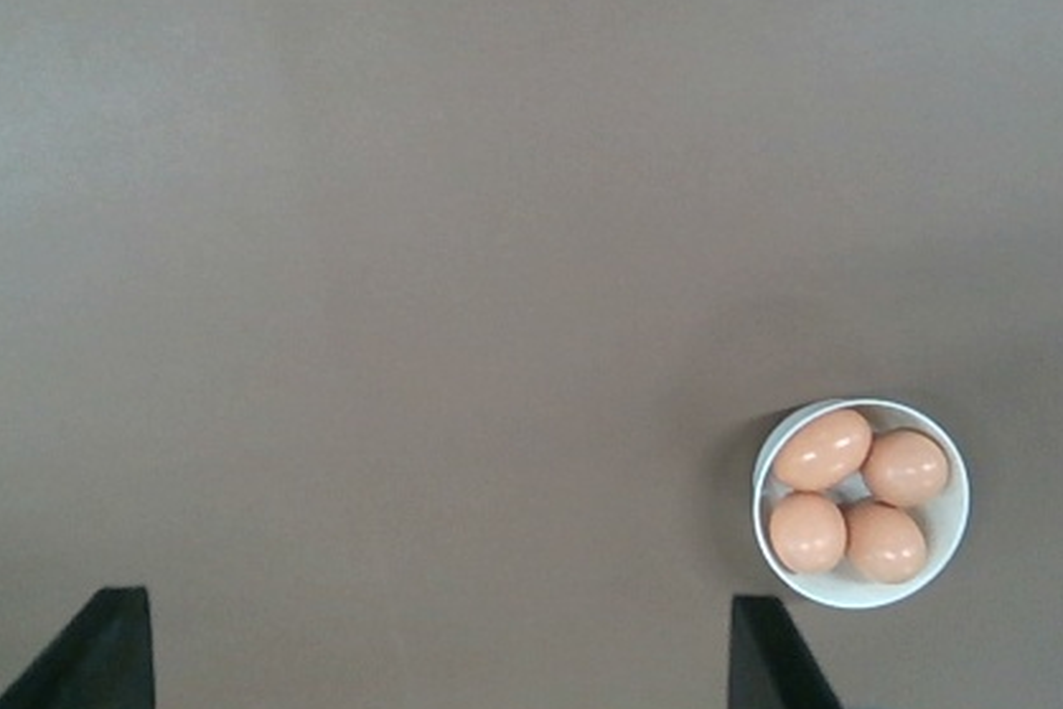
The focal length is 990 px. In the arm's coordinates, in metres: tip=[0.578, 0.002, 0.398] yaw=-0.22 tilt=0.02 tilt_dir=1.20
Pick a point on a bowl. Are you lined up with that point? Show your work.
Bowl: pixel (865, 504)
Going straight down, the gripper lands at: (486, 296)
Gap right in the image ≈ 0.212 m
Gap up in the image ≈ -0.119 m
Image right, in the arm's axes = (cos(yaw), sin(yaw)) = (cos(-0.22), sin(-0.22)) = (0.976, -0.218)
Image up, in the arm's axes = (-sin(yaw), cos(yaw)) = (0.218, 0.976)
Move = gap right × image right + gap up × image up = 0.212 × (0.976, -0.218) + (-0.119) × (0.218, 0.976) = (0.181, -0.162) m
Goal = tip + move = (0.578, 0.002) + (0.181, -0.162) = (0.759, -0.160) m
Length of the move = √(0.181² + (-0.162)²) = 0.243 m
Lined up (within 0.02 m)? 0.243 ≥ 0.02, so no
